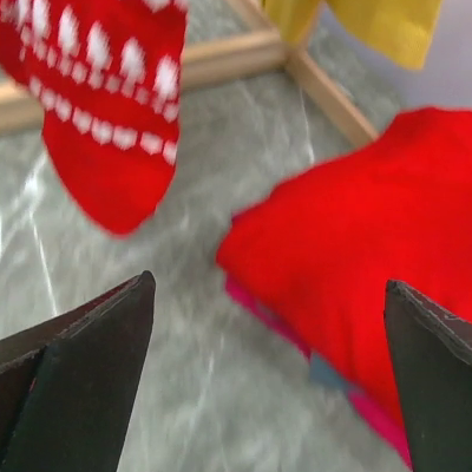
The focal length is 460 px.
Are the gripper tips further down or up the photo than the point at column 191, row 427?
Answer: Up.
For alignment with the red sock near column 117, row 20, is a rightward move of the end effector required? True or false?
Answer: False.
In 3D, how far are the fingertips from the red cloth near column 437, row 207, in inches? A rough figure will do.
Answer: 10
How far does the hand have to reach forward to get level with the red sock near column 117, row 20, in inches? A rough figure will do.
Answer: 3
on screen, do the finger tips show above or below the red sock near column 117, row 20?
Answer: Below.
